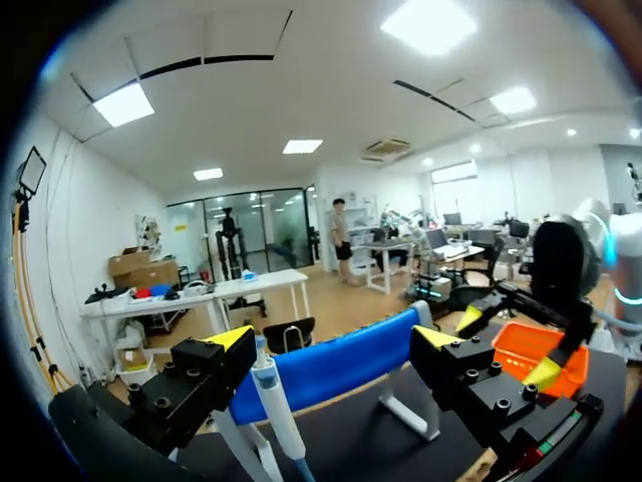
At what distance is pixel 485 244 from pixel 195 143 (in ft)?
19.695

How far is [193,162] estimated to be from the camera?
2990 mm

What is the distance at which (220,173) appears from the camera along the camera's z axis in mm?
3972

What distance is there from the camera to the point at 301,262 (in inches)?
237.43

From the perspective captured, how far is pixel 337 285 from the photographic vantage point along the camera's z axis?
390.7 cm

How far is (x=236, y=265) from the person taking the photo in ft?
9.389

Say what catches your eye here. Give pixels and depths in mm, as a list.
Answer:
- slim white pipette [273, 407]: 150 mm

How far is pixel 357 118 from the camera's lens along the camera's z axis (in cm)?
259.8

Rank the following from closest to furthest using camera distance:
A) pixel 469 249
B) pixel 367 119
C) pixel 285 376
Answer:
pixel 285 376, pixel 469 249, pixel 367 119

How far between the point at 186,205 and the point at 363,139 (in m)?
4.738

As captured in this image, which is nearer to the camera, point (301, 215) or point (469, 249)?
point (469, 249)

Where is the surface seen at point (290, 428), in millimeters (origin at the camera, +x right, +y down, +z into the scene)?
(-39, 171, 150)

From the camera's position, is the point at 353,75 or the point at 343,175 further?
the point at 343,175

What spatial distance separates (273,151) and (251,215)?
240.7 cm

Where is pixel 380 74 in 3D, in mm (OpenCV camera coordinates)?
(495, -1764, 1545)

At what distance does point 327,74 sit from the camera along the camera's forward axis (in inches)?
60.55

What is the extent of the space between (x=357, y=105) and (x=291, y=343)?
104.68 inches

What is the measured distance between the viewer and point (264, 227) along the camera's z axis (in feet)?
18.351
